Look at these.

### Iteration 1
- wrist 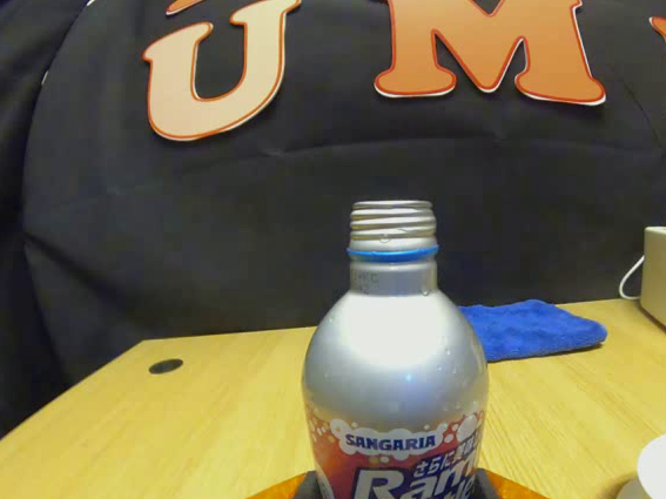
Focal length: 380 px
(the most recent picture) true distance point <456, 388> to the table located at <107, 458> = 30.8 centimeters
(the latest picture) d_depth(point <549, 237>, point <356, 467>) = 38.3 centimeters

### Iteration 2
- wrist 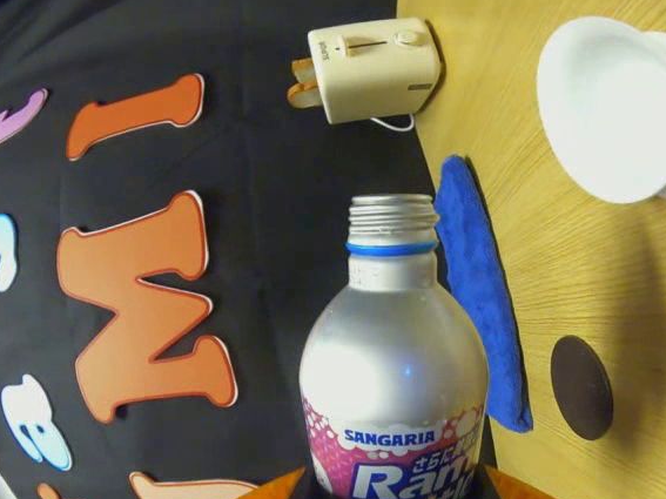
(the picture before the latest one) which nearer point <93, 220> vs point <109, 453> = point <109, 453>

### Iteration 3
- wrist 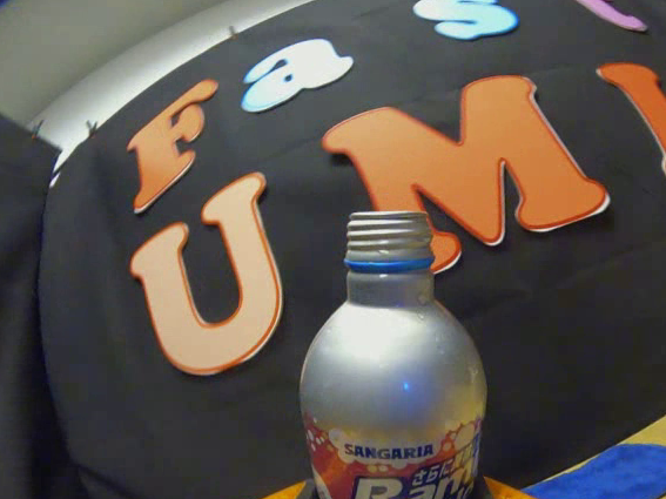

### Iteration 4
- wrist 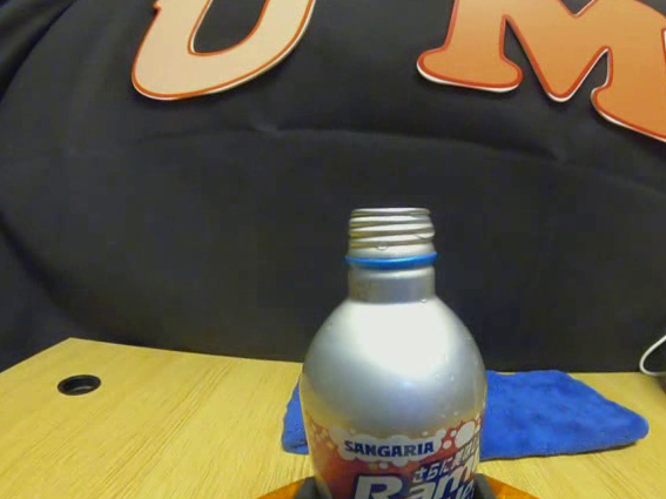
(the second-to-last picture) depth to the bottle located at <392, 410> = 8.1 centimeters
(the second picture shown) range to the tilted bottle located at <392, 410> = 8.2 centimeters

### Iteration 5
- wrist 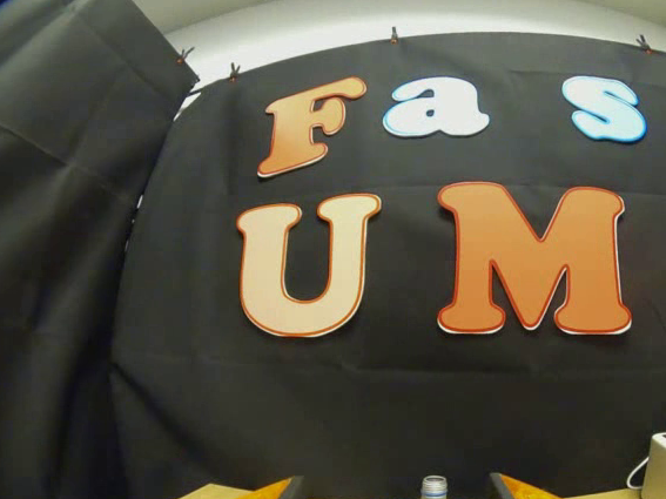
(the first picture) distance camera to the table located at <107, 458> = 22.9 centimeters
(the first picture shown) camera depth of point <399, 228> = 9.7 centimeters
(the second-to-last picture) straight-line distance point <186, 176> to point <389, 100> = 22.3 centimeters
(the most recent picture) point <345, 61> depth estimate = 89.0 centimeters
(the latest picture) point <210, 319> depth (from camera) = 66.6 centimeters
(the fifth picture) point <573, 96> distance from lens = 64.3 centimeters
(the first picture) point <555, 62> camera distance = 40.9 centimeters
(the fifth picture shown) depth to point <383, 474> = 50.4 centimeters
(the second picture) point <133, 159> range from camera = 55.9 centimeters
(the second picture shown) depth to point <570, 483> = 21.8 centimeters
